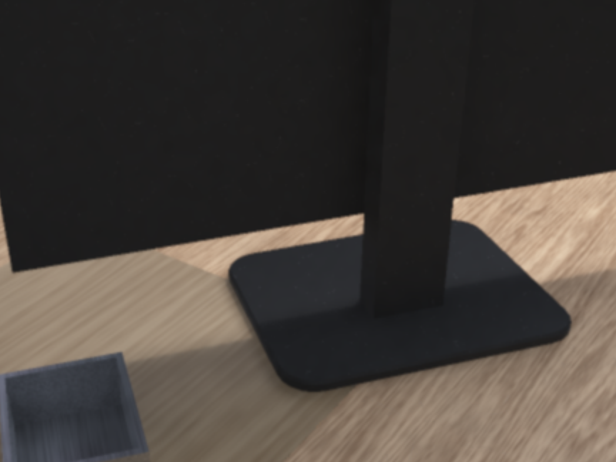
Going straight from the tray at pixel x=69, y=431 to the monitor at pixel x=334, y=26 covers 30.5cm.
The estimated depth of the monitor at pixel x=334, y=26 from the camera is 57.0cm.
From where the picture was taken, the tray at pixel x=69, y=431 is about 56.4cm away.
